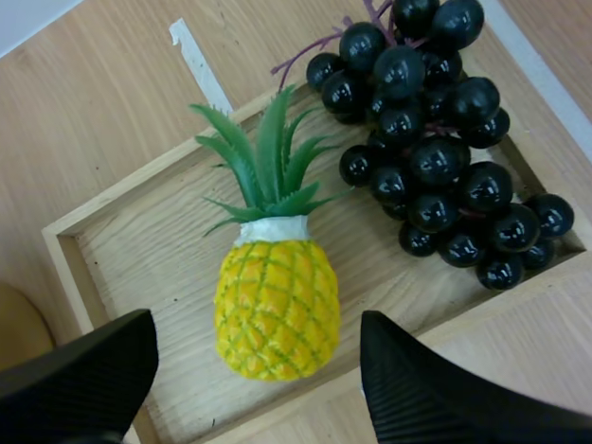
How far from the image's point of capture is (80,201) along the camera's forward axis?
0.249 metres

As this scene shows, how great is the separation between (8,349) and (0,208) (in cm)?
11.2

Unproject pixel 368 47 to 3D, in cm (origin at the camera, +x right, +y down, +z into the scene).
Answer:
(3.2, -7.6, 16.1)

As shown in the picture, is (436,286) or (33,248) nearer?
(436,286)

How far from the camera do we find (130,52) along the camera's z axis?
25.4cm

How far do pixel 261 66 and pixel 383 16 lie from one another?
0.085 m

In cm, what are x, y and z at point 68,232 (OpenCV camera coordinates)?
(-14.0, 0.6, 22.5)

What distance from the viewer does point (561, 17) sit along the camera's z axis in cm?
20.4

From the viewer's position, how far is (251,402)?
20.3 cm

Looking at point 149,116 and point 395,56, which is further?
point 149,116

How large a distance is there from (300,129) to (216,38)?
9.1 cm

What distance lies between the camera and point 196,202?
0.730 feet

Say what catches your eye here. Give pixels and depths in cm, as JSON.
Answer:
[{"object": "wooden tray", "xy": [146, 242], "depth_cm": 22.6}, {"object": "pineapple", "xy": [276, 310], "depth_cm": 14.9}]

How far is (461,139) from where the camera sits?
168mm

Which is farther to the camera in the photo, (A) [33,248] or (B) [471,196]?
(A) [33,248]

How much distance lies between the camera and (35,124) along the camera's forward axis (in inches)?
10.32

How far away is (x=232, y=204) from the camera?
21.8 centimetres

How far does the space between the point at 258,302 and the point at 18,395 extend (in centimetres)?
9.4
